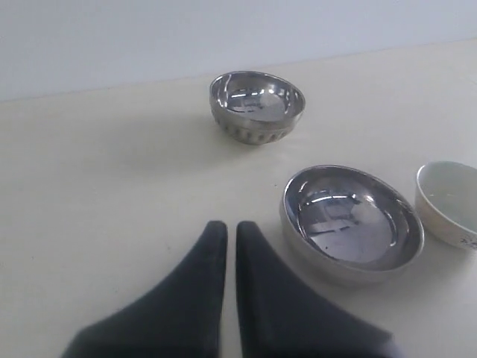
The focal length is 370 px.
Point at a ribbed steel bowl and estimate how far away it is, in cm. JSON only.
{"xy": [256, 106], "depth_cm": 58.6}
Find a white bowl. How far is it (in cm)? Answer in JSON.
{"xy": [450, 202], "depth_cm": 48.6}
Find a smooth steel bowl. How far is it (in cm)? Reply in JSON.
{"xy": [351, 221], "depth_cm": 42.0}
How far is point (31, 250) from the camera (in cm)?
37.8
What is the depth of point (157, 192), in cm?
45.7
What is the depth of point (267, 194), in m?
0.471
